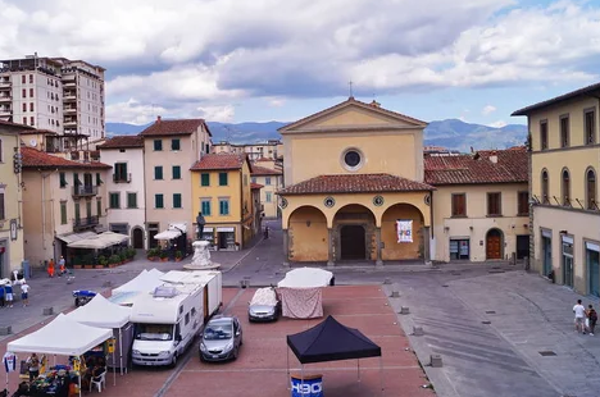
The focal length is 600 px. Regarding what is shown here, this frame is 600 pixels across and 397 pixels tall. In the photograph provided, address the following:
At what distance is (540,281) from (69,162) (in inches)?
1372

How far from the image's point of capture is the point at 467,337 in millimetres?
24141

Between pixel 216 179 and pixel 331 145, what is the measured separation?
11.8 meters

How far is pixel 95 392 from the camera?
59.5 feet

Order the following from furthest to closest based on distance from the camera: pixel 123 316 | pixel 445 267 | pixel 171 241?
pixel 171 241
pixel 445 267
pixel 123 316

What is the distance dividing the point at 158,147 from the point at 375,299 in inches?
1095

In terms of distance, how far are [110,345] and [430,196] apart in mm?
28023

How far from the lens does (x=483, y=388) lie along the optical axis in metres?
18.2

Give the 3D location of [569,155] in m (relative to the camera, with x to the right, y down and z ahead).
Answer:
(14.43, -2.31, 32.83)

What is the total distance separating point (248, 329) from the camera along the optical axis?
25.9m

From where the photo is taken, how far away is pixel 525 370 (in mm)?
19984

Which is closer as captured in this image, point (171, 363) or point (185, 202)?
point (171, 363)

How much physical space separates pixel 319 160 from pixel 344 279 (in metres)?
10.9

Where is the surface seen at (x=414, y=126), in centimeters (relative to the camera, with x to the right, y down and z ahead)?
(854, -541, 4509)

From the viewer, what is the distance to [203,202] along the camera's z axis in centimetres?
5205

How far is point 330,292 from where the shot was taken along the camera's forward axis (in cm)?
3448

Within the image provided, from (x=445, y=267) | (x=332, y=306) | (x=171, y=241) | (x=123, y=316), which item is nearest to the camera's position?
(x=123, y=316)

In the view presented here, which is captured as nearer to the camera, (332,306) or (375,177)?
(332,306)

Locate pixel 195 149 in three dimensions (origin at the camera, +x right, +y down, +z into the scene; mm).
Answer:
(-9371, -4424, 53281)

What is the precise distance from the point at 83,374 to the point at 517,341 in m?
15.8

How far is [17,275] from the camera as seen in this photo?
39.0 m

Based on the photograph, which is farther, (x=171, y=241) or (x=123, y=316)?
(x=171, y=241)

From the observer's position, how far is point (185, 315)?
21573mm
